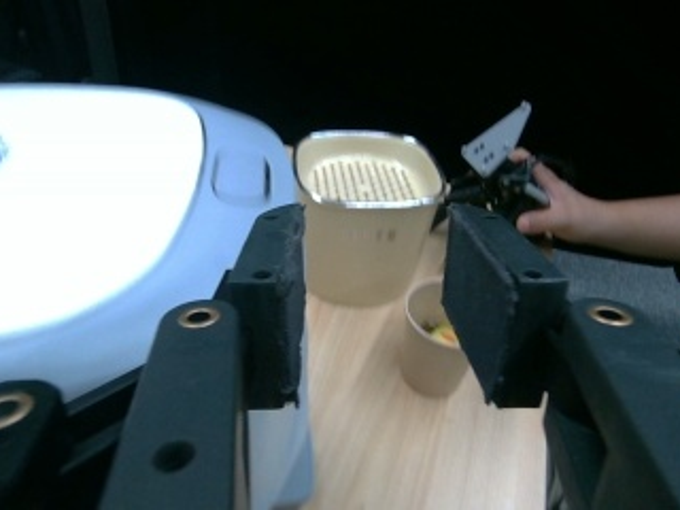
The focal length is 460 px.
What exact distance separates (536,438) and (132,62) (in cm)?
144.1

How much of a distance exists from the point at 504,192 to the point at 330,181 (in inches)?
7.51

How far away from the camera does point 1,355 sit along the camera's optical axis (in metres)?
0.115

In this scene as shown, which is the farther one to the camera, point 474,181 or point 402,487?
point 474,181

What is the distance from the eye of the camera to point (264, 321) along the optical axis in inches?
3.17

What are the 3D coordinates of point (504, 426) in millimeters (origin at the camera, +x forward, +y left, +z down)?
(385, -138, 144)

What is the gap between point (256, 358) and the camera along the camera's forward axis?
8.2 cm

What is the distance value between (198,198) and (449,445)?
11.77 inches

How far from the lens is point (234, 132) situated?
8.39 inches

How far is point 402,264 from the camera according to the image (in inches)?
17.86

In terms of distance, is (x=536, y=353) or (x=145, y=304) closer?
(x=536, y=353)

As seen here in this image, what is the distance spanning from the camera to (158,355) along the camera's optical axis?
0.066 m

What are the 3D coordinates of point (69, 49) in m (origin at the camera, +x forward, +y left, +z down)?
(2.091, 1.230, -0.932)

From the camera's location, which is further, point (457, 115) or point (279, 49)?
point (279, 49)

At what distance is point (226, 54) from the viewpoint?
2.942 ft

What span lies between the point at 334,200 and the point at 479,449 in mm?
235

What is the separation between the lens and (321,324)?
1.500 ft
